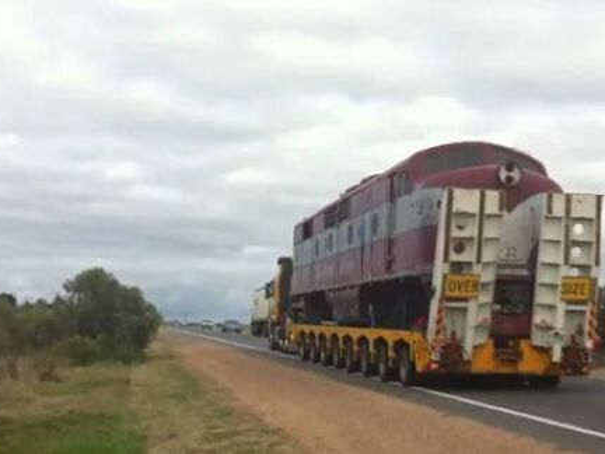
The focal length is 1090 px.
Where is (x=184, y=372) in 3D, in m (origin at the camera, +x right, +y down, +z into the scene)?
(-3.28, 4.02, 30.57)

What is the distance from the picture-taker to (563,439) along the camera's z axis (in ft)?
43.9

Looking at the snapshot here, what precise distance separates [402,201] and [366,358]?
16.5 ft

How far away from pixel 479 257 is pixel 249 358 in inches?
780

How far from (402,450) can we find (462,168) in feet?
36.8

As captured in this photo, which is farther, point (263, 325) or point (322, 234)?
point (263, 325)

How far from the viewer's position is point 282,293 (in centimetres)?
4564

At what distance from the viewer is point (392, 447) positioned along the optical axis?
41.5 feet

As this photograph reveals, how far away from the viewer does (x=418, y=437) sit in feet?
44.3

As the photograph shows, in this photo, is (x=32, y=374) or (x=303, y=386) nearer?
(x=303, y=386)

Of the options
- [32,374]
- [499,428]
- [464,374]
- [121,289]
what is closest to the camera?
[499,428]

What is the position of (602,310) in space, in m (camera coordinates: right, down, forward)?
(10.12, 2.81, 36.43)

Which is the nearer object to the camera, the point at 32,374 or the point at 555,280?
the point at 555,280

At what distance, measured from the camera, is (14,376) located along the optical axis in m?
29.9

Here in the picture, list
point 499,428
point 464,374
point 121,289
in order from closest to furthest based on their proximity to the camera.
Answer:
1. point 499,428
2. point 464,374
3. point 121,289

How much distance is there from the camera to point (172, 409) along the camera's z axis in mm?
19018

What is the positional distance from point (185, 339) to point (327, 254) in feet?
126

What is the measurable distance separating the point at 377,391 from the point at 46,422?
6.73 metres

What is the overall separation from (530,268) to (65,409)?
9.43m

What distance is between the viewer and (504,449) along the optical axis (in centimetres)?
1228

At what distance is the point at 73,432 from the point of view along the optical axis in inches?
651

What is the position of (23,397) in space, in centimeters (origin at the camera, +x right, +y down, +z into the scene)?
(-597, 364, 2375)

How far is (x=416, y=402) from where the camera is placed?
749 inches
